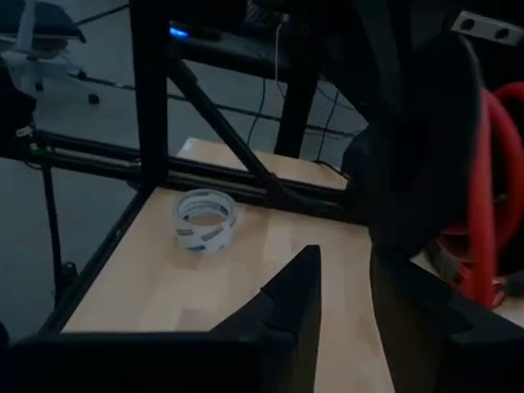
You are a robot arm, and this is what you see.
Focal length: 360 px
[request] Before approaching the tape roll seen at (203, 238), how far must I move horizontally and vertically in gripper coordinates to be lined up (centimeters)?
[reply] left 16.7 centimeters, down 17.7 centimeters
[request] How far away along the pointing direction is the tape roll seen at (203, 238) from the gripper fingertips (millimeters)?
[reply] 360 millimeters
